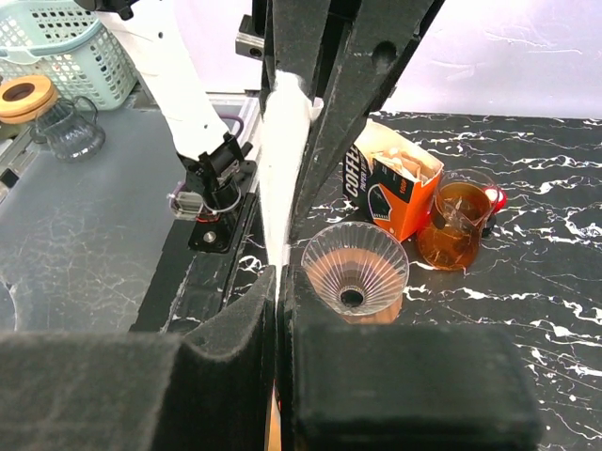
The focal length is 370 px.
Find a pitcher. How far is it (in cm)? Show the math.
Pixel: (448, 240)
Edge pixels: (431, 209), (482, 229)
Size in the image = √((482 − 431)² + (229 − 209)²) = 55 px
Actual size ≈ 6.6 cm
Depth = focal length × actual size ÷ size in the image = 370 × 6.6 ÷ 55 = 44.4 cm
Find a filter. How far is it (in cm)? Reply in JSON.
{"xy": [356, 265], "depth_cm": 38.1}
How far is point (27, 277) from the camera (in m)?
0.604
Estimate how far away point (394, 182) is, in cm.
48.8
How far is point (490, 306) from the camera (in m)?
0.497
